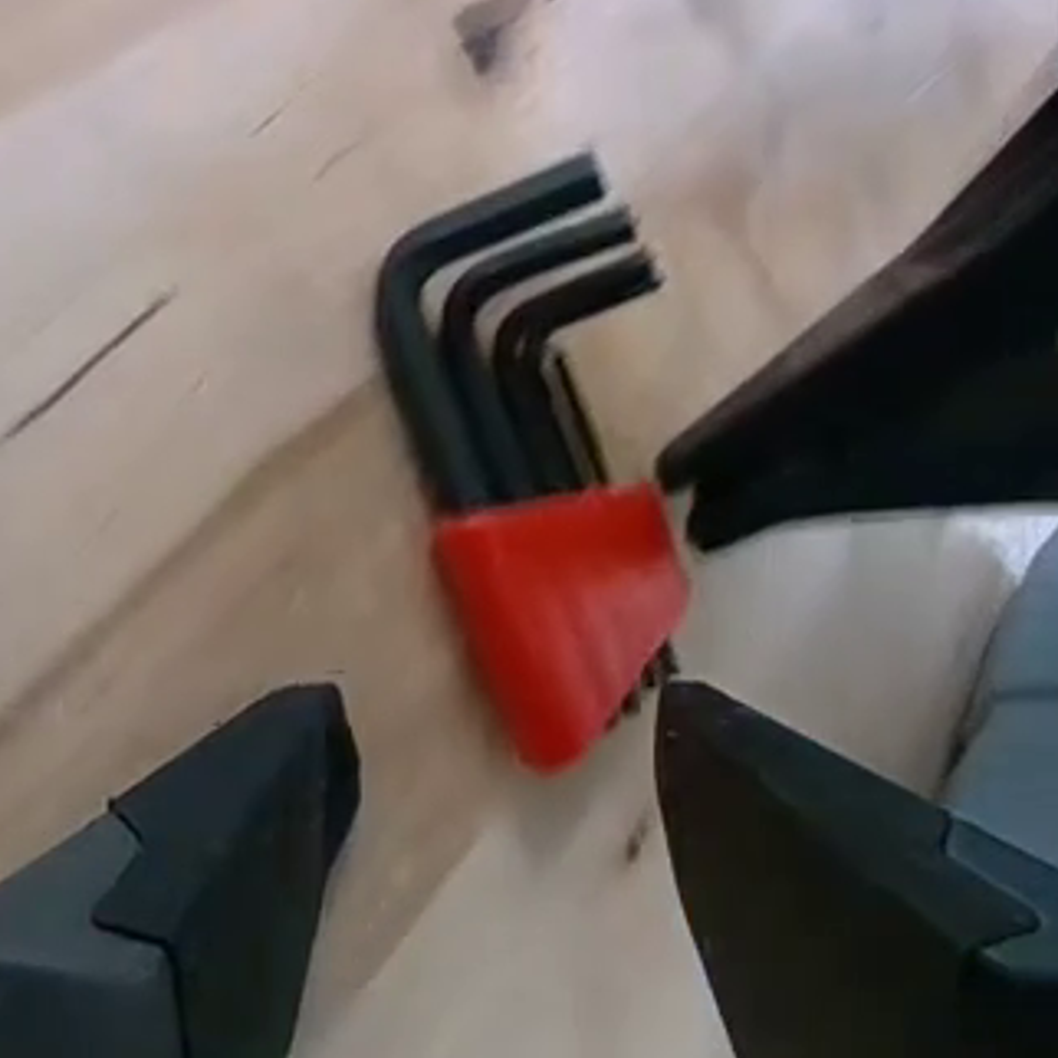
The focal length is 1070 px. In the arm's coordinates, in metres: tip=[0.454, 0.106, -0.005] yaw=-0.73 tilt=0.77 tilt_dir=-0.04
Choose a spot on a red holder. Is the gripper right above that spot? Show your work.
Red holder: pixel (560, 609)
Going straight down, the gripper lands at: (433, 719)
Gap right in the image: about 0.014 m
Gap up in the image: about 0.011 m
Image right, in the arm's axes = (cos(yaw), sin(yaw)) = (cos(-0.73), sin(-0.73)) = (0.745, -0.667)
Image up, in the arm's axes = (-sin(yaw), cos(yaw)) = (0.667, 0.745)
Move = gap right * image right + gap up * image up = 0.014 * (0.745, -0.667) + 0.011 * (0.667, 0.745) = (0.018, -0.001) m
New position = tip + move = (0.454, 0.106) + (0.018, -0.001) = (0.472, 0.105) m
Length of the move = sqrt(0.018^2 + (-0.001)^2) = 0.018 m
Lined up (within 0.02 m)? 0.018 < 0.02, so yes
